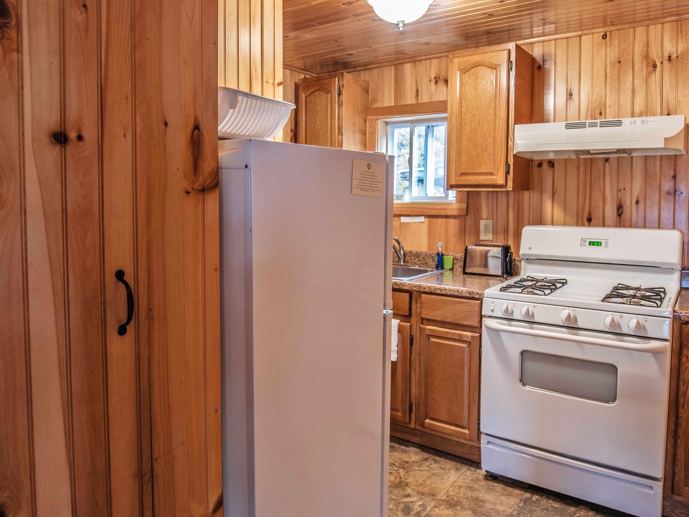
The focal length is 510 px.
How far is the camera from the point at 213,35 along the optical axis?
48.0 inches

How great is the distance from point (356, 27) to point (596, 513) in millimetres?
2746

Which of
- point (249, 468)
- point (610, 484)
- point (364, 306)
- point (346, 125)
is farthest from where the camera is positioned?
point (346, 125)

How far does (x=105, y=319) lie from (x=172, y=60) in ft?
1.77

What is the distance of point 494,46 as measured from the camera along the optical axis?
295 cm

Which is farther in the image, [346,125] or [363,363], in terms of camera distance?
[346,125]

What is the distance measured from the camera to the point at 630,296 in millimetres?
2368

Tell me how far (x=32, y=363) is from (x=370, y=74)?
331cm

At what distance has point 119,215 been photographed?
38.5 inches

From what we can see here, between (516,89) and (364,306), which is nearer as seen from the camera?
(364,306)

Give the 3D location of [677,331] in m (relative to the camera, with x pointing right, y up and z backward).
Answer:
(1.43, -0.31, -2.20)

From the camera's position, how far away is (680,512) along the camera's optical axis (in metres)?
2.31

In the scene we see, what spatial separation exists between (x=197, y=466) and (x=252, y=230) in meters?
0.58

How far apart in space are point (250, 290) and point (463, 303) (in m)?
1.63

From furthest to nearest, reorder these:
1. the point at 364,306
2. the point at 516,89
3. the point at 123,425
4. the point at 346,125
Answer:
the point at 346,125, the point at 516,89, the point at 364,306, the point at 123,425

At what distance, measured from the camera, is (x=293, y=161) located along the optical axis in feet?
4.69

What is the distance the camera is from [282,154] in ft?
4.58

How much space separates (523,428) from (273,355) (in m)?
1.65

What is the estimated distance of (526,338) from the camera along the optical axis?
2497mm

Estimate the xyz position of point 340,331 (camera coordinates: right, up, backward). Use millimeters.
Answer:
(-11, -225, -1637)

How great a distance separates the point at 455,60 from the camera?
9.79 ft

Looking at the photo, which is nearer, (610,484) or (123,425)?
(123,425)

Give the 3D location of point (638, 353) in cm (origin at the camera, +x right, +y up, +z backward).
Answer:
(127, -40, -222)
